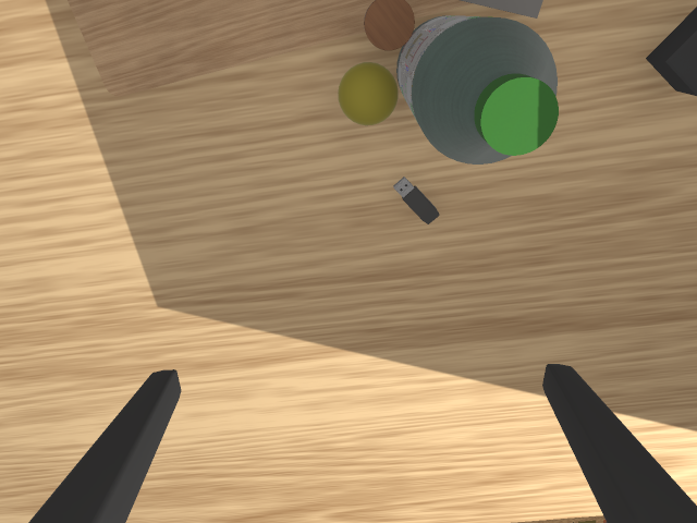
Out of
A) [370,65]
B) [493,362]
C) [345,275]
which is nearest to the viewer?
[370,65]

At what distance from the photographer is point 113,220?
1.392 ft

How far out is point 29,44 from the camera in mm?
363

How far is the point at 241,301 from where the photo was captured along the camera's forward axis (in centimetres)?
45.8

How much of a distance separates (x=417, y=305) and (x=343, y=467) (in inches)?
8.73

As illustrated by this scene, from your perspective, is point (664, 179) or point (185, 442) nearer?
point (664, 179)

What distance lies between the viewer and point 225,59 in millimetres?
364

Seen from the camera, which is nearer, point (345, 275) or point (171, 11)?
point (171, 11)

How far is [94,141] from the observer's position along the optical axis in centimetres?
39.4

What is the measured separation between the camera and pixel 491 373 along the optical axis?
0.490 metres

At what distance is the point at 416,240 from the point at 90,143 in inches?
10.82

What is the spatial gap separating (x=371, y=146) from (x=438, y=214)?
77 mm

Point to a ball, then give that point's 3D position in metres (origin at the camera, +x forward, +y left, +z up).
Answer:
(367, 94), at (0.334, -0.013, 0.112)

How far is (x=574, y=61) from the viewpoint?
0.362 meters

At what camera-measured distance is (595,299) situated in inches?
17.74

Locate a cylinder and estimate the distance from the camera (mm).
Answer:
[389, 23], 327 mm

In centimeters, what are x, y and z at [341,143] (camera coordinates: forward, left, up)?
(39.1, 0.6, 9.3)

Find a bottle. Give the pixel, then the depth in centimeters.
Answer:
[463, 75], 22.0 centimeters

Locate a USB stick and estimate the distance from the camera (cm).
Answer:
[416, 201], 40.3 cm

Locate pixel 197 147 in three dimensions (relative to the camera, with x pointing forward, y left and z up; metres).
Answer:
(0.395, 0.119, 0.090)

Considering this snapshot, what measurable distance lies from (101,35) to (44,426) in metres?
0.408
